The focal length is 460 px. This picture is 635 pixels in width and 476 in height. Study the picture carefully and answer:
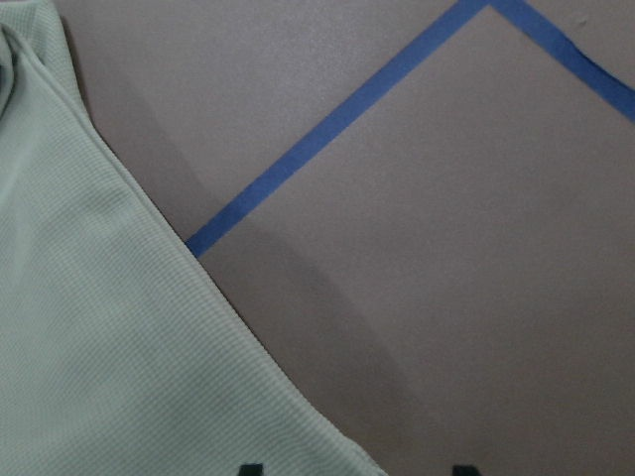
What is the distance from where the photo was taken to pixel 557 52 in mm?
178

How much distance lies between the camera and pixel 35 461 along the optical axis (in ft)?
0.608

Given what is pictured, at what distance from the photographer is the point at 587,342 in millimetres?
157

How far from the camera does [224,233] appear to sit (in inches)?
7.91

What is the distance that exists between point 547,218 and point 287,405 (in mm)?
117

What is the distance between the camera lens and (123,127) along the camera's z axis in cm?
22.6

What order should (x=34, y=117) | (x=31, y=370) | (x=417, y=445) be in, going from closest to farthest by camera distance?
(x=417, y=445)
(x=31, y=370)
(x=34, y=117)

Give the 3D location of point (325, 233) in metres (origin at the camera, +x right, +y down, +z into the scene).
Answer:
(0.003, -0.001, 0.189)

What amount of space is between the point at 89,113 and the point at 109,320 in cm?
11.1

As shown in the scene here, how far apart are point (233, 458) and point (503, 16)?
205 millimetres

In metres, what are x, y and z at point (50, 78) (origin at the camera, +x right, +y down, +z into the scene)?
(-0.133, -0.078, 0.227)

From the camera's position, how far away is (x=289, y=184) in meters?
0.198

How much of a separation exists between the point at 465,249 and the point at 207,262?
0.353 ft

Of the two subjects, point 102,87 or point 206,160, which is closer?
point 206,160

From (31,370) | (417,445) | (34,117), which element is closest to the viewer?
(417,445)

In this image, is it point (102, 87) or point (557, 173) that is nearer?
point (557, 173)

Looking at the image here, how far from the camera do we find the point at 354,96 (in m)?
0.197

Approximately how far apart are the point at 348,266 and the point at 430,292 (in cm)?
3.3

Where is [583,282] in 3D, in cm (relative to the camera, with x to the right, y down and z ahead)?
(9.3, 1.6, 16.1)

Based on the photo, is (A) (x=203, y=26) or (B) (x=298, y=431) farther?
(A) (x=203, y=26)

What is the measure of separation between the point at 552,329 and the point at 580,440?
0.037m

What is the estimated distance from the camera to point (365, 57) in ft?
0.654

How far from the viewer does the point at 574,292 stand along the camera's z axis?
0.529ft
